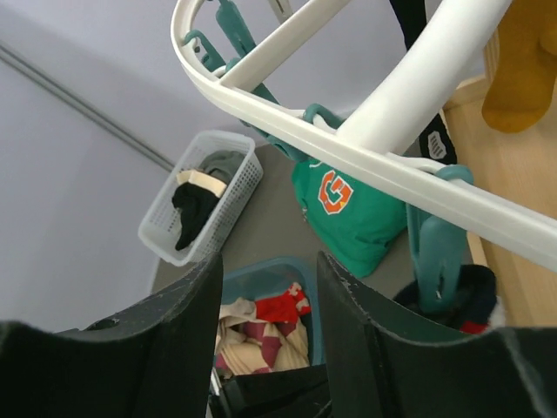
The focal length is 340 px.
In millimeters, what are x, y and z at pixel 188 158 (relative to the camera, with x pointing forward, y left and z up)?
(969, 256, 151)

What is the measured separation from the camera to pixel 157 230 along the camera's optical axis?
0.938m

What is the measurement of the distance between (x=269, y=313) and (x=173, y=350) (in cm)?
56.9

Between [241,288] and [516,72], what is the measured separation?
591mm

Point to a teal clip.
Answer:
(435, 248)

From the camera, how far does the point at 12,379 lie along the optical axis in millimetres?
33

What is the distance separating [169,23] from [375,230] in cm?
58.2

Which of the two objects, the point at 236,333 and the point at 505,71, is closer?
the point at 505,71

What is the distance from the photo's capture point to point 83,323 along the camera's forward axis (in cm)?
85.4

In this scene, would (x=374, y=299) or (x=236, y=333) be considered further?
(x=236, y=333)

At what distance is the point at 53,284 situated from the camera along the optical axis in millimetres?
812

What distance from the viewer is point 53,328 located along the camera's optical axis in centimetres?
79.7

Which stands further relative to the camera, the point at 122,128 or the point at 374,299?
the point at 122,128

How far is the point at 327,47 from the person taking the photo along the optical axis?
0.697 metres

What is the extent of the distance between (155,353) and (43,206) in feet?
3.071

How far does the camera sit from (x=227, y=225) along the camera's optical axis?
834 mm

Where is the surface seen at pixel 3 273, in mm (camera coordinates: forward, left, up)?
(731, 598, -134)

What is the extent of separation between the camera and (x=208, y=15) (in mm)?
667
